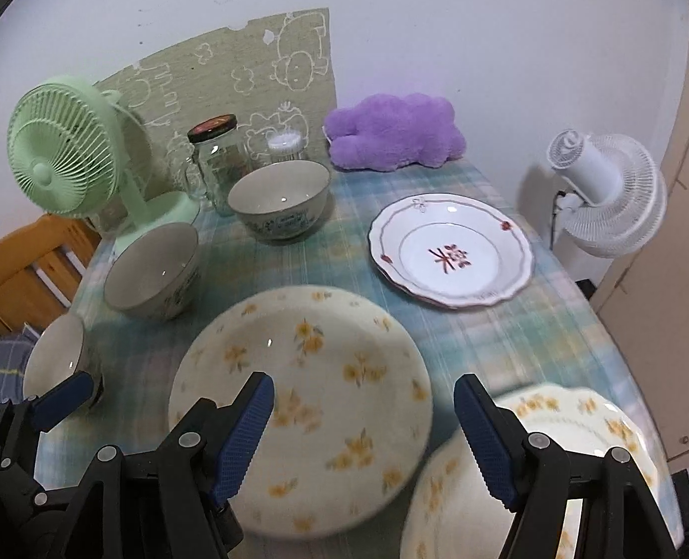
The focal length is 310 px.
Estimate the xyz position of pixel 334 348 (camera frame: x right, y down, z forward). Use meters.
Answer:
(-0.009, 0.059, 0.256)

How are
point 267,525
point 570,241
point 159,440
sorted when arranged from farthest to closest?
point 570,241
point 159,440
point 267,525

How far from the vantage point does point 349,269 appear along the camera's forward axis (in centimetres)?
33.4

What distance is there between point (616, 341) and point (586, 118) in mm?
955

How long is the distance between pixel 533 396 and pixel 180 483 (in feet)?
0.728

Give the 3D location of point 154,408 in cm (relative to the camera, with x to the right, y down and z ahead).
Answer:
(-18.8, 12.2, 23.9)

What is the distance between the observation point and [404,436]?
0.596 feet

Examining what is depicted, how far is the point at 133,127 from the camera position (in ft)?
1.324

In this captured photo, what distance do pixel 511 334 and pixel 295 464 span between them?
22.2 cm

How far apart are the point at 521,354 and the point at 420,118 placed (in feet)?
1.227

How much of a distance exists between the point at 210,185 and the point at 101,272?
24.8 cm

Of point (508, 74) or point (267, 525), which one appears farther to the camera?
point (508, 74)

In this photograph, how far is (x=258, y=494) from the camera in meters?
0.164

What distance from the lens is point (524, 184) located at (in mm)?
642

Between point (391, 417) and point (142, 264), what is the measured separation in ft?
1.057

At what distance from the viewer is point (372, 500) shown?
15.3cm

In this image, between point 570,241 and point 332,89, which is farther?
point 570,241

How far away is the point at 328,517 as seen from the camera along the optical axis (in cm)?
14.8

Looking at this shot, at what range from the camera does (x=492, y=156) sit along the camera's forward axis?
22.81 inches

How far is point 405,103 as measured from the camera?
42.5 cm

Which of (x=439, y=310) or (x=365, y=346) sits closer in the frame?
(x=365, y=346)

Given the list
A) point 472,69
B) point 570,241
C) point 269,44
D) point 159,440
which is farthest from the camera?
point 570,241

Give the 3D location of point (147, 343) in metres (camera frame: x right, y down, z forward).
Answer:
(-0.226, 0.068, 0.294)
